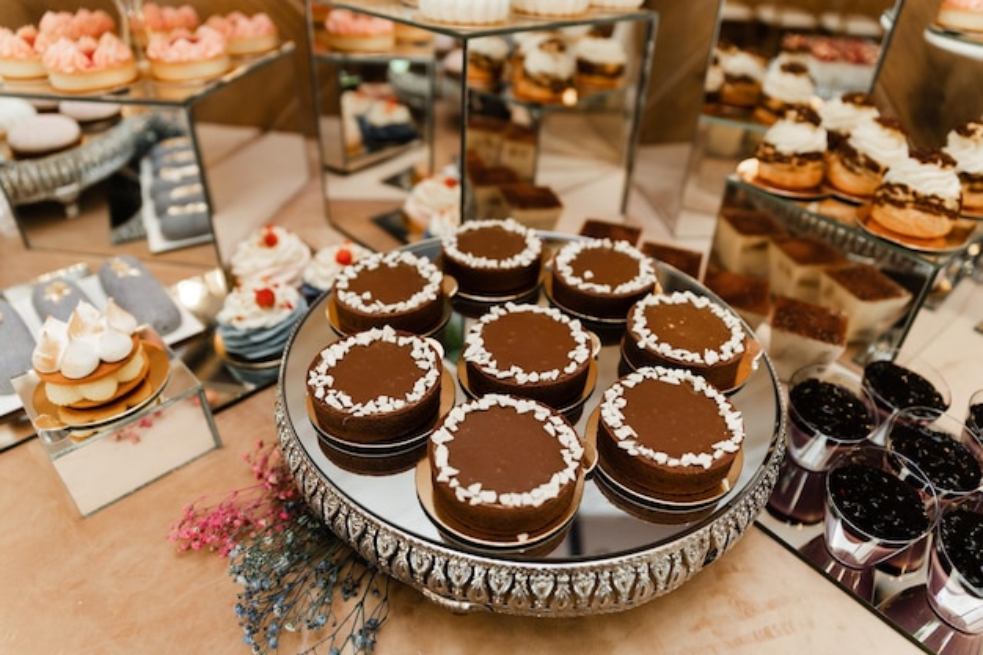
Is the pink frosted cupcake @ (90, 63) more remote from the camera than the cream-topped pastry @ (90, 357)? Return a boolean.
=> True
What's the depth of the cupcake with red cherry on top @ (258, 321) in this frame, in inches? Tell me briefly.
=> 24.1 inches, roughly.
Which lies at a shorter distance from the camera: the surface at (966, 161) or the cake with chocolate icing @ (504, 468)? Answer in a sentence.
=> The nearer one is the cake with chocolate icing @ (504, 468).
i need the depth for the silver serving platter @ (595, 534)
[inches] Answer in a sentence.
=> I'd estimate 16.6 inches.
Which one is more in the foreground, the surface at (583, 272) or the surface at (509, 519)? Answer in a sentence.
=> The surface at (509, 519) sits closer.
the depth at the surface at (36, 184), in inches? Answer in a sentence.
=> The depth is 29.4 inches.
